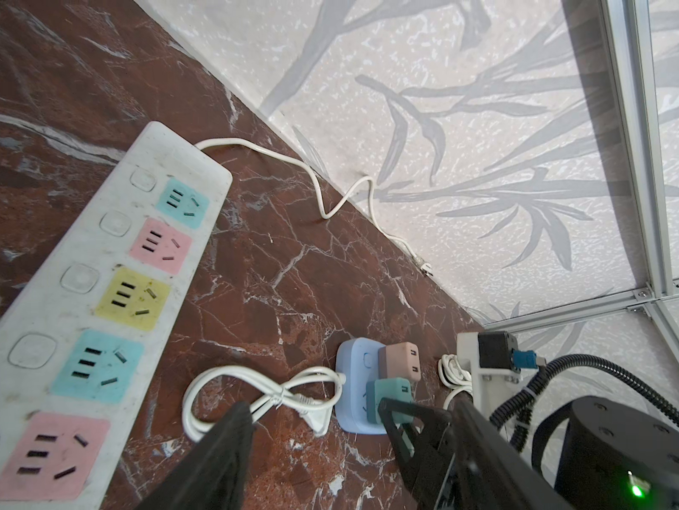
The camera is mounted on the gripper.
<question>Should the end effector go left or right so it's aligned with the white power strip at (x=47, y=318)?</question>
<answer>Left, judging by the image.</answer>
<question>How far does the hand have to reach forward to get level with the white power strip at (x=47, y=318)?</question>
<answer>The white power strip at (x=47, y=318): 7.0 centimeters.</answer>
